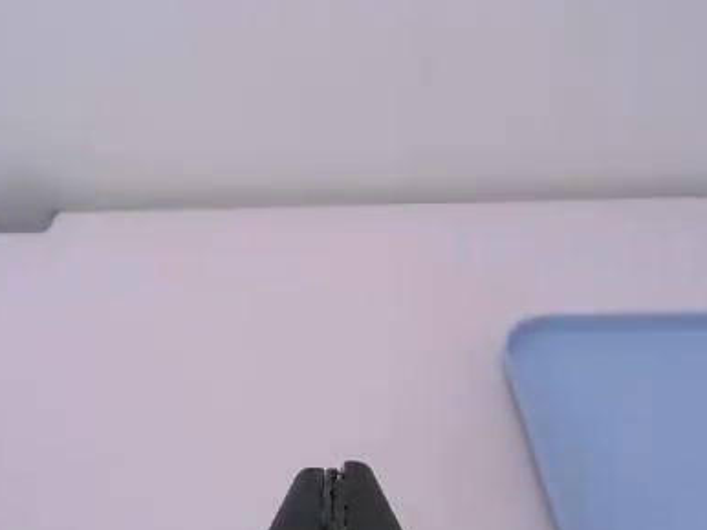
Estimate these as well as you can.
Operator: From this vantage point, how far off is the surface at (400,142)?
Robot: 580 mm or so.
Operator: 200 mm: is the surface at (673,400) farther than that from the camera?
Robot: yes
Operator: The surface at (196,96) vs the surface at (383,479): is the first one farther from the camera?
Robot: yes
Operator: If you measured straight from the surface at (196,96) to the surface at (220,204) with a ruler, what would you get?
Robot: About 94 mm, straight-line.
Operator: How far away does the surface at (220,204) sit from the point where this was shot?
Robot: Somewhere near 599 mm.
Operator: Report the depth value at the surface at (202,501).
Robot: Maybe 333 mm.
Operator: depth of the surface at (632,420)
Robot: The surface at (632,420) sits about 373 mm away.
